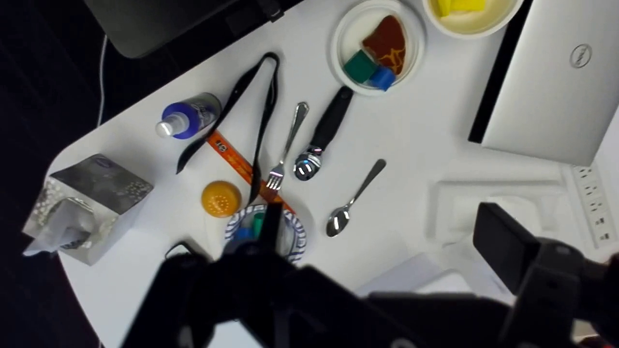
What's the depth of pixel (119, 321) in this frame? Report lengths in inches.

30.2in

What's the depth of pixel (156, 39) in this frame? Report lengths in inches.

17.8in

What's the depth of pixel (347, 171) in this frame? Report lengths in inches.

26.0in

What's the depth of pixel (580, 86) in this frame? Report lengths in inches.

23.1in

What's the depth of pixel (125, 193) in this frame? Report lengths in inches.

23.5in

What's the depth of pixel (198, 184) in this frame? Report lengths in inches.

26.2in

